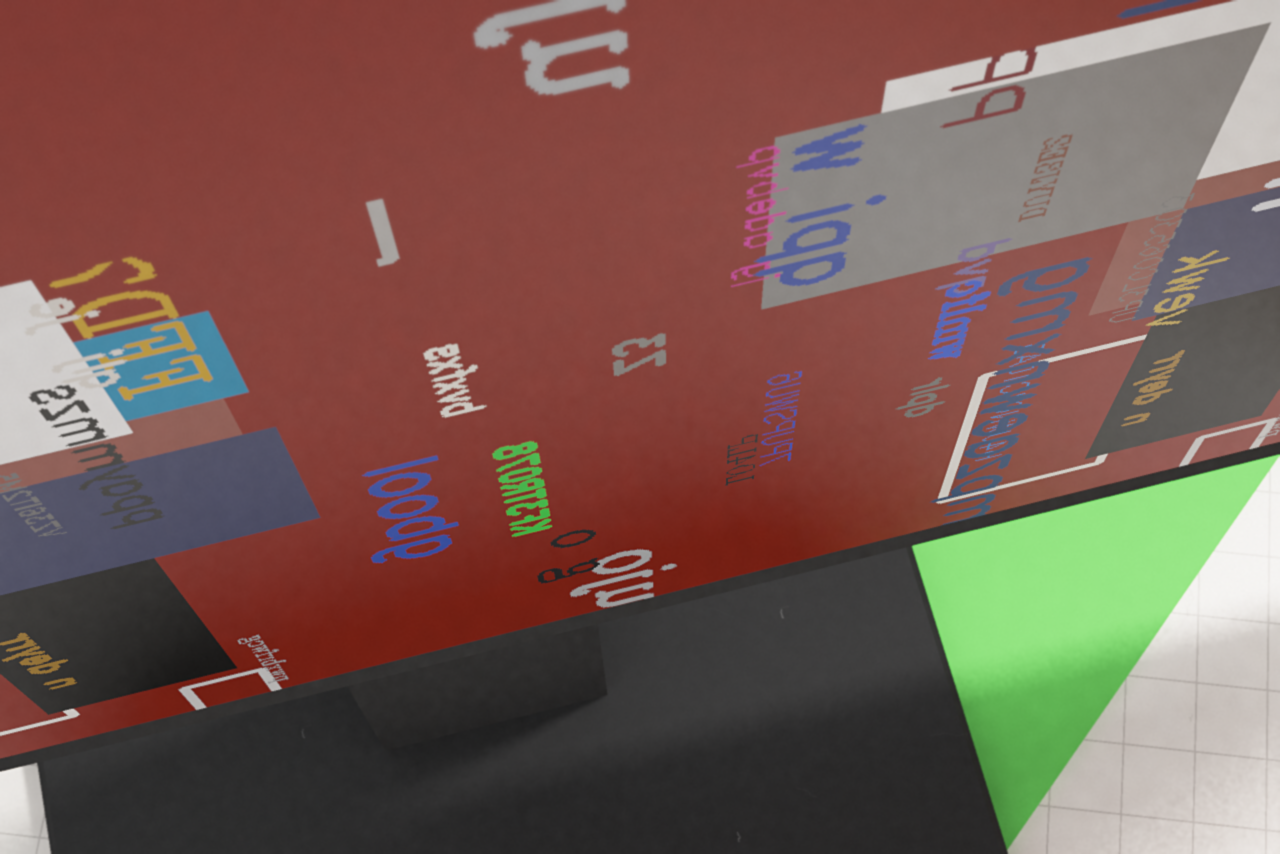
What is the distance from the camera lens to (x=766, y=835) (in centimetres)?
50.9

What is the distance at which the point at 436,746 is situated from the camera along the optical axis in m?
0.518

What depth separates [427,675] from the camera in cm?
46.7

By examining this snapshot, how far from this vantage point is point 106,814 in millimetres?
514

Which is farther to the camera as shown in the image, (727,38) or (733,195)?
(733,195)

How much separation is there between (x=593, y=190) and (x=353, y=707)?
11.39 inches

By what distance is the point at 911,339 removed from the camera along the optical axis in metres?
0.327

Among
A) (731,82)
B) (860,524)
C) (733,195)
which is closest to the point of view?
(731,82)

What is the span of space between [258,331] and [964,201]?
94 millimetres

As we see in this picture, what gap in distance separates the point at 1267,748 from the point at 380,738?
215 mm

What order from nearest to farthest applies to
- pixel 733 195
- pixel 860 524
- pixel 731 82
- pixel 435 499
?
pixel 731 82, pixel 733 195, pixel 435 499, pixel 860 524

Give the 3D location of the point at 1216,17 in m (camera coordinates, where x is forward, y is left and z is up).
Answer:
(0.255, -0.068, 0.049)

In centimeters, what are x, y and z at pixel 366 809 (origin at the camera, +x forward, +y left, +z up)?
(51.3, 6.5, -9.1)

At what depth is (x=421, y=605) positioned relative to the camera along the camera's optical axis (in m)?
0.387

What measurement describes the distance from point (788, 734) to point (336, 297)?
0.277 meters

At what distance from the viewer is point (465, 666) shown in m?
0.468

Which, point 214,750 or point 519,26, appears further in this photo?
point 214,750

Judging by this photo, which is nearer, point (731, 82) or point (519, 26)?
point (519, 26)

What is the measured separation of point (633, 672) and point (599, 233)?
0.269m

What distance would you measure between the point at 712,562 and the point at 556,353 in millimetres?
118

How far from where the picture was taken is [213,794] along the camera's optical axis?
515 mm

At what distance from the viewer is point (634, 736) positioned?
1.699 feet

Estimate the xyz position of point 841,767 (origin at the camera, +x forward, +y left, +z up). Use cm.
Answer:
(51.4, -4.8, -8.1)
